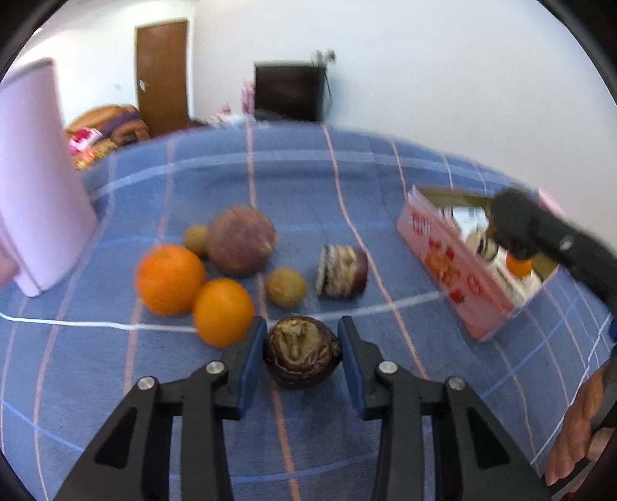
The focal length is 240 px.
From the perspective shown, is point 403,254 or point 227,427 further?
point 403,254

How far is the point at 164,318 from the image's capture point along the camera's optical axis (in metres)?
0.133

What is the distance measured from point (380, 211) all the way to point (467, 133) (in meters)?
1.053

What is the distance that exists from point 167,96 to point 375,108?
11.763ft

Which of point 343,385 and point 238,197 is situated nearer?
point 343,385

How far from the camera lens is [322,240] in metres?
0.203

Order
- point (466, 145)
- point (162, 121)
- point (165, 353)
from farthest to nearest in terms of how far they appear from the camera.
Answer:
1. point (162, 121)
2. point (466, 145)
3. point (165, 353)

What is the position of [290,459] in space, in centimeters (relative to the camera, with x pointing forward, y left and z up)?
(8.8, 0.6, -9.8)

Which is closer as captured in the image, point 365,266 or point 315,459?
point 315,459

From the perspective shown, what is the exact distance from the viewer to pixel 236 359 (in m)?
0.082

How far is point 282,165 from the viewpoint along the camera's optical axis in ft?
0.762

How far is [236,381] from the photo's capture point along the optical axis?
7.1 centimetres

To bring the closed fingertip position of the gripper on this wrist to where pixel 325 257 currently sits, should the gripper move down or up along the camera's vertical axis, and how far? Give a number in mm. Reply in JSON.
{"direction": "up", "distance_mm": 39}

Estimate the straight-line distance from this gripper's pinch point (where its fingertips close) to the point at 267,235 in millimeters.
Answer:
61

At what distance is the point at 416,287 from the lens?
0.177 meters

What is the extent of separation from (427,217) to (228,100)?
290.6 centimetres

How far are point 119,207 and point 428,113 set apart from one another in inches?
51.27

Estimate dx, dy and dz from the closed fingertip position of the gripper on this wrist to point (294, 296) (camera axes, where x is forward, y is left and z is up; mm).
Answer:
(12, 4, 15)

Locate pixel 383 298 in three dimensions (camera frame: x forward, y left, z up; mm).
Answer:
(166, -60, -26)

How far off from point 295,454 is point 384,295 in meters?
0.125

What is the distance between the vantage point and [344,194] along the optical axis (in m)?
0.242

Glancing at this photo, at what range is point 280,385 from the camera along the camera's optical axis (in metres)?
0.105

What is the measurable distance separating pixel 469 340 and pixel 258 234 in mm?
176

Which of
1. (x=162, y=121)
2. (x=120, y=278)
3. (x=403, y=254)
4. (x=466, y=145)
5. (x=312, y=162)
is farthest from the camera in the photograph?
(x=162, y=121)

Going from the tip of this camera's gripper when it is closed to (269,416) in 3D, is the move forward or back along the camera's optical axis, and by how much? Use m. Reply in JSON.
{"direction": "back", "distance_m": 0.027}

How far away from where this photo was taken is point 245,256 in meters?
0.145

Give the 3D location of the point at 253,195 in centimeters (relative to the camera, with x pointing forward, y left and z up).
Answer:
(22.5, 4.8, 6.8)
